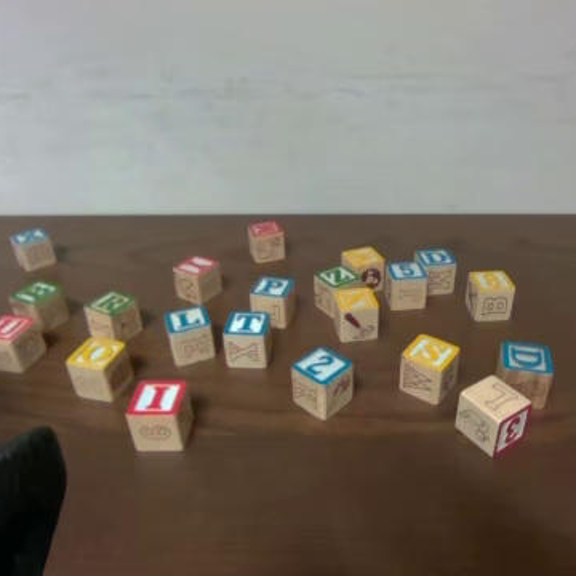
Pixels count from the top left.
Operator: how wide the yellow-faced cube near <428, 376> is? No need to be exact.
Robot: I'd put it at 37mm.
